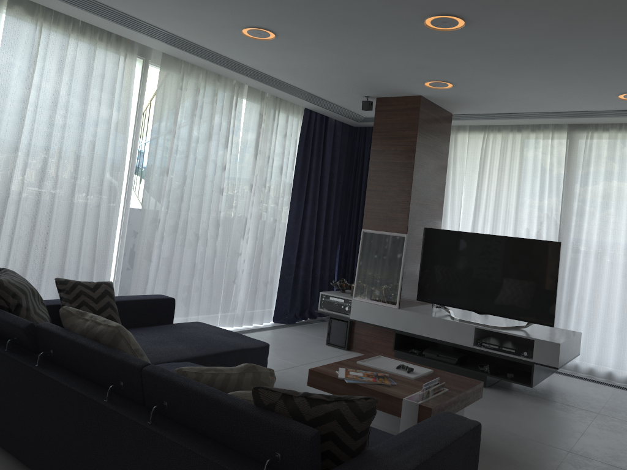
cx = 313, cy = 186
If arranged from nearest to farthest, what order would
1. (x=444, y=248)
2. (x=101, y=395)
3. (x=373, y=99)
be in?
(x=101, y=395) → (x=444, y=248) → (x=373, y=99)

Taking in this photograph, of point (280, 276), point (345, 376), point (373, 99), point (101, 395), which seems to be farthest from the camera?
point (280, 276)

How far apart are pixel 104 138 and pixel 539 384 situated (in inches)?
172

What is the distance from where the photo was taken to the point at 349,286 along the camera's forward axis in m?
5.79

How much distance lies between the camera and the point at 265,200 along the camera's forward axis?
6.03m

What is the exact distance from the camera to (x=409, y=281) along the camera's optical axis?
17.2 ft

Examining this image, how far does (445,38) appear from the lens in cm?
365

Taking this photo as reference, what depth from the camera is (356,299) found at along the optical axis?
17.4 ft

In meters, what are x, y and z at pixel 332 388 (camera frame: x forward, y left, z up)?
(3.16, -0.11, -1.18)

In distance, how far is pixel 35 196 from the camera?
4.01m

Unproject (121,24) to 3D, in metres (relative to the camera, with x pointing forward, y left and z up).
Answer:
(4.11, 1.46, 1.23)

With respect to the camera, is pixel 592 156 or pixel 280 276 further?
pixel 280 276

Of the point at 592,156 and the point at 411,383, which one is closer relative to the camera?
the point at 411,383

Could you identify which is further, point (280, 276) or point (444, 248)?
point (280, 276)

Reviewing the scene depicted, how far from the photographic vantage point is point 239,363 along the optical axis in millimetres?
3733

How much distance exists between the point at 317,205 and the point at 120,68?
3.00 m

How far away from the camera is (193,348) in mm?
3532

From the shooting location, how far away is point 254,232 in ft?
19.3

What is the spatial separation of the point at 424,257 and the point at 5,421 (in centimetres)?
366

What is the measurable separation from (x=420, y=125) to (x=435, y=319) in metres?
1.83

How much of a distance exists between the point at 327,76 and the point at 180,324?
8.17 ft

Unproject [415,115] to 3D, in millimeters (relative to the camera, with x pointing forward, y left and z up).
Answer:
(5230, -986, 691)

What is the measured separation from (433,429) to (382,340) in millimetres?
3179
